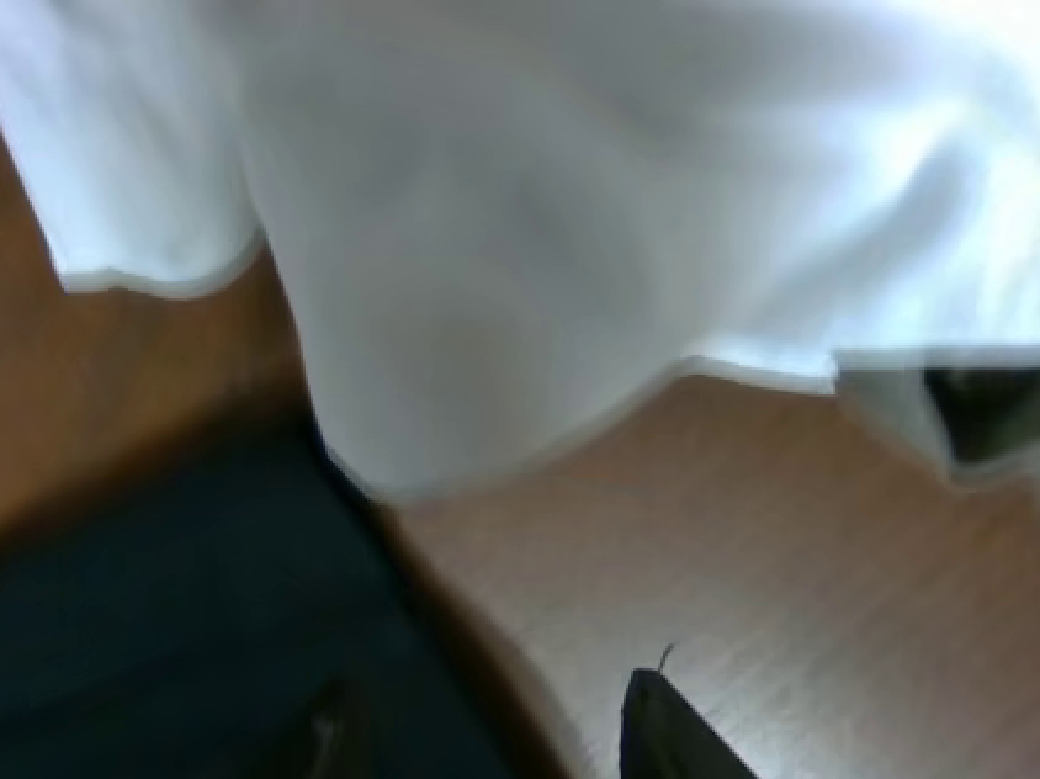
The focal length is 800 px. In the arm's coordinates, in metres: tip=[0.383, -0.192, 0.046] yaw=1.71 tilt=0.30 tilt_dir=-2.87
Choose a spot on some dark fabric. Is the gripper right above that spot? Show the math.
Dark fabric: pixel (28, 738)
Going straight down, the gripper lands at: (508, 587)
Offset right in the image ≈ -0.098 m
Offset up in the image ≈ -0.035 m
Image right, in the arm's axes = (cos(yaw), sin(yaw)) = (cos(1.71), sin(1.71)) = (-0.139, 0.990)
Image up, in the arm's axes = (-sin(yaw), cos(yaw)) = (-0.990, -0.139)
Move = offset right × image right + offset up × image up = -0.098 × (-0.139, 0.990) + (-0.035) × (-0.990, -0.139) = (0.048, -0.092) m
New position = tip + move = (0.383, -0.192) + (0.048, -0.092) = (0.431, -0.284) m
Distance to move = √(0.048² + (-0.092)²) = 0.104 m
Lined up (within 0.02 m)? 0.104 ≥ 0.02, so no
